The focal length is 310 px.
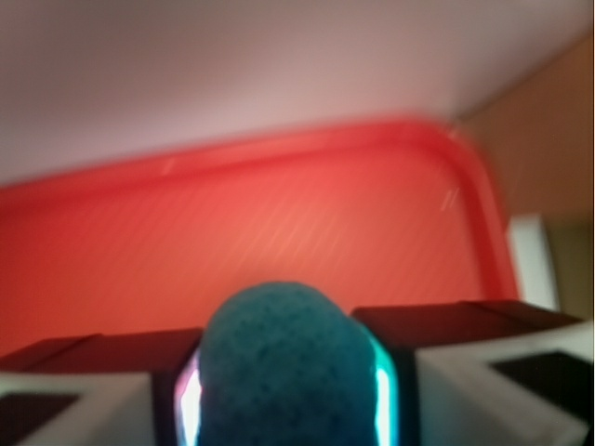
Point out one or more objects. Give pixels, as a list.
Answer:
- blue ball (284, 367)

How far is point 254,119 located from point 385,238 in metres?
0.112

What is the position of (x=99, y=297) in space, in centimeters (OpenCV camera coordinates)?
(-11.7, 4.5, 19.1)

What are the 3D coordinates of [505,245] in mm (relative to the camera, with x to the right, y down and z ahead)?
(147, 12, 194)

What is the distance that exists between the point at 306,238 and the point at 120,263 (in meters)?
0.120

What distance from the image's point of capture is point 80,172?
0.632 ft

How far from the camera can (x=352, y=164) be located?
0.203 m

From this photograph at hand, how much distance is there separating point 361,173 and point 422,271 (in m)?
0.077

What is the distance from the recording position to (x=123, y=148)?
18.1 cm

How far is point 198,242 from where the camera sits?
19.5 cm

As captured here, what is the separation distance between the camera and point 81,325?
19.0 cm

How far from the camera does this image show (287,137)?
0.200m

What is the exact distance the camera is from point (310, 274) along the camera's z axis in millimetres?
197

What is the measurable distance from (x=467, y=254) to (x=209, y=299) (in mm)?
174

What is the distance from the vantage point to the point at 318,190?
0.660 feet
